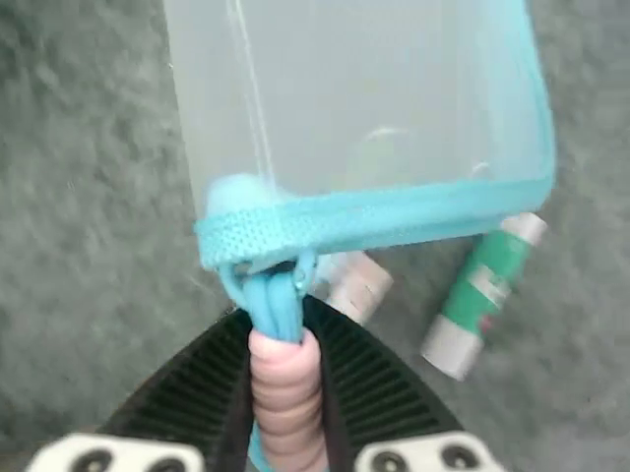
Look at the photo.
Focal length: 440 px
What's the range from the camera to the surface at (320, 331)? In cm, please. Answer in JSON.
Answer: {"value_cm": 11.8}
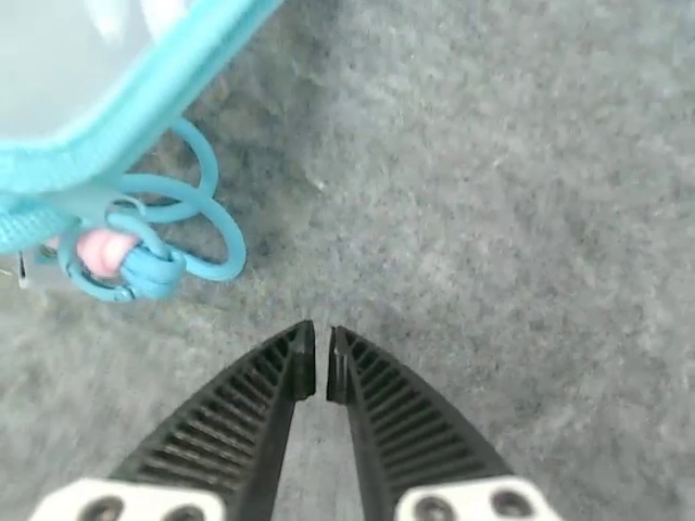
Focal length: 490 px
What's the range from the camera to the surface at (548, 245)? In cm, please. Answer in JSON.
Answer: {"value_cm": 19.0}
